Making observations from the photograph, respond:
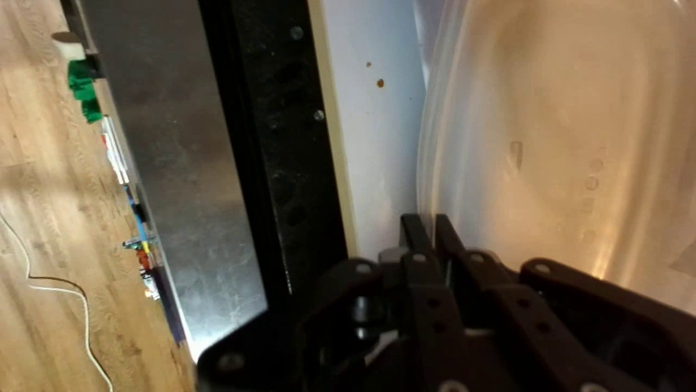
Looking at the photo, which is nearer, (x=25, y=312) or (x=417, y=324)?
(x=417, y=324)

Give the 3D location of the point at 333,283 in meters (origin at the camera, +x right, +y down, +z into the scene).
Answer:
(-0.005, 0.025, 0.113)

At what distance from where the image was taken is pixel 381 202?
29.1 cm

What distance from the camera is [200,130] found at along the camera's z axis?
0.280m

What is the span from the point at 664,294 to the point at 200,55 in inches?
12.13

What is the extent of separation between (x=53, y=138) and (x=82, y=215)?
32.0 centimetres

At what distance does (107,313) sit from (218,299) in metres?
1.784

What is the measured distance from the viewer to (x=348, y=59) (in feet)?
0.830

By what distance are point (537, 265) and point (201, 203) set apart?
236mm

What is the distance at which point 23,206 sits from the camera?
1.525 meters

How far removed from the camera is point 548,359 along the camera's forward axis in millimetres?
77

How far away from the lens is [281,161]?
0.320 metres

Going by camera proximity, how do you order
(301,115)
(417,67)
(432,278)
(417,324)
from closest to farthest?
(417,324) → (432,278) → (417,67) → (301,115)

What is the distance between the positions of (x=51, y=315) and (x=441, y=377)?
2.041 m

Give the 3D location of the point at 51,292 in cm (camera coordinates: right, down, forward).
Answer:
(-120.8, 38.7, 162.0)

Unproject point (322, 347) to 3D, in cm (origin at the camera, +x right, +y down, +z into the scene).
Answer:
(-0.7, 4.0, 10.6)

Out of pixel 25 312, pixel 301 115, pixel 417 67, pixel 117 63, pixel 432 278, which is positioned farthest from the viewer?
pixel 25 312

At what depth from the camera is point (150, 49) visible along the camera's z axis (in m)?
0.254

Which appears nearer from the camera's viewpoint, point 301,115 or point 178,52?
point 178,52

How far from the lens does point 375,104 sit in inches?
10.65

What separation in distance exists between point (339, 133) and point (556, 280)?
0.175 meters

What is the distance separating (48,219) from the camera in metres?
1.572
